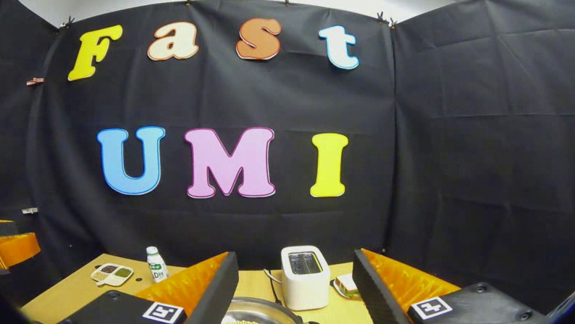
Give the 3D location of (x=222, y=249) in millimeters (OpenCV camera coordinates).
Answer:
(-293, 451, 960)

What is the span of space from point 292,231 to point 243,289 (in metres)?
0.398

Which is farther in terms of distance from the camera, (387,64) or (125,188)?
(387,64)

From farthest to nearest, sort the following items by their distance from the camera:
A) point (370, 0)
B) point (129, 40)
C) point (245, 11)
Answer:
point (370, 0)
point (245, 11)
point (129, 40)

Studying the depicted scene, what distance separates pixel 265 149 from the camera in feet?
3.274

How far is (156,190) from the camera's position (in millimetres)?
913

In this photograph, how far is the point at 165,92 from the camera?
917 millimetres

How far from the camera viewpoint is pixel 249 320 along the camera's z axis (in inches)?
17.62

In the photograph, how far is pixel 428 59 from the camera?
37.15 inches

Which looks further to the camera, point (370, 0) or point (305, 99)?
point (370, 0)

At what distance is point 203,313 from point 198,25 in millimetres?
1285

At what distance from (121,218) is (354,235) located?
1135 millimetres

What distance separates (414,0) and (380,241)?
236.6 cm

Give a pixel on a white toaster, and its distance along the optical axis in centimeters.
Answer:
(305, 276), 55.2 centimeters

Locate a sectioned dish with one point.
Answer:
[111,274]

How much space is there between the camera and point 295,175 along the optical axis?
1.019 metres

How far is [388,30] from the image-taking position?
1.139 meters

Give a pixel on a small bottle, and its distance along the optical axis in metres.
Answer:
(156, 264), 0.595 metres

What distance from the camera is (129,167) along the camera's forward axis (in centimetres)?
87.3

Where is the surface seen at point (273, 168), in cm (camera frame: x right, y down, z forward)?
(-6.1, 3.2, 100.4)

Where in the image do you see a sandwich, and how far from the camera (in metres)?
(346, 285), 0.626 metres
